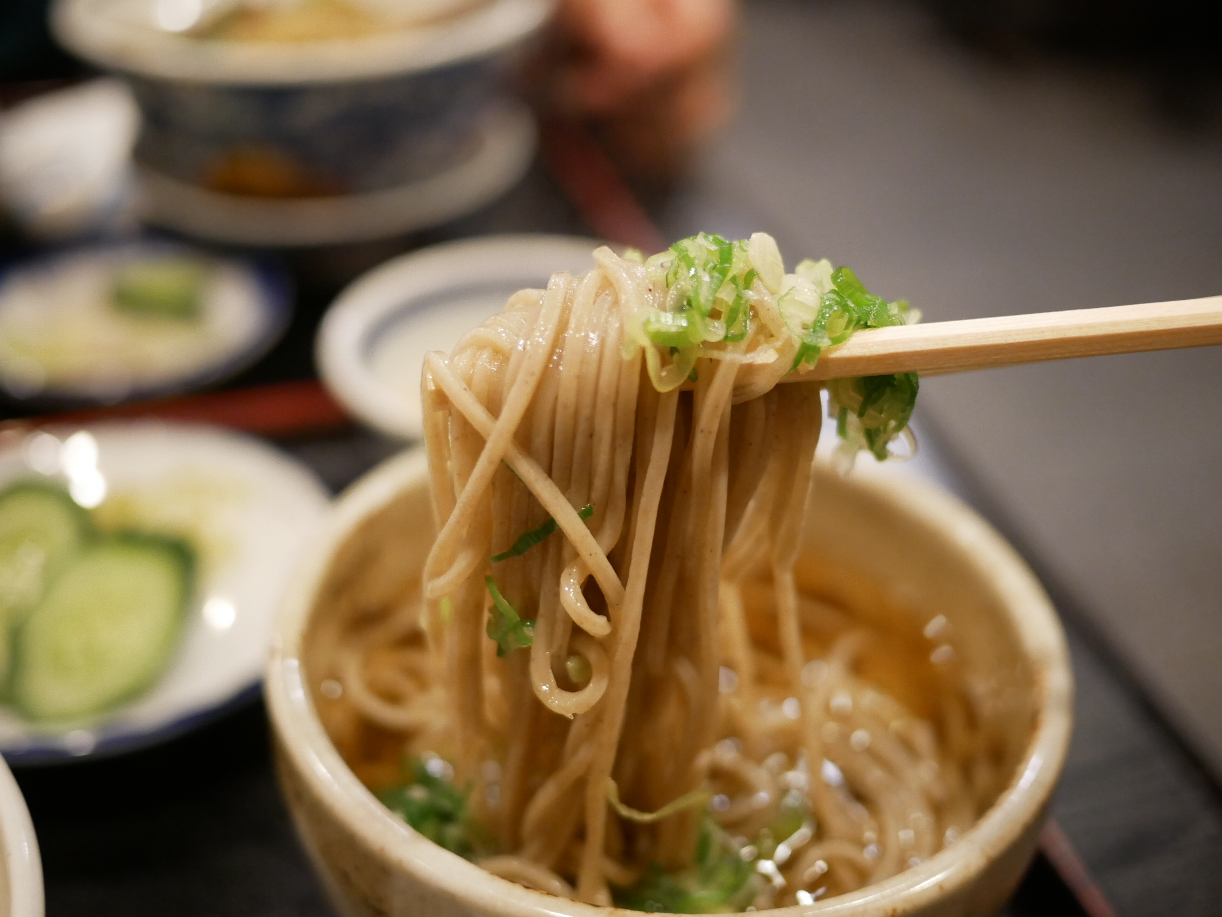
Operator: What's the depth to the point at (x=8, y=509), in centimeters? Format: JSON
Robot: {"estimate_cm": 34.4}
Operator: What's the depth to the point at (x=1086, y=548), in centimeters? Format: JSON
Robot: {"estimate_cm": 39.3}
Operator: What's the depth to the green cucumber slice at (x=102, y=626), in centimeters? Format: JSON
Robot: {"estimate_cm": 31.9}
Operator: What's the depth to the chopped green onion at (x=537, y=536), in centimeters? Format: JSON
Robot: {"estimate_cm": 24.3}
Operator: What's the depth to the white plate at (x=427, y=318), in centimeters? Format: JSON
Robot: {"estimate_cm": 39.4}
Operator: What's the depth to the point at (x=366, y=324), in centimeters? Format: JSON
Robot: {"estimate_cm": 38.0}
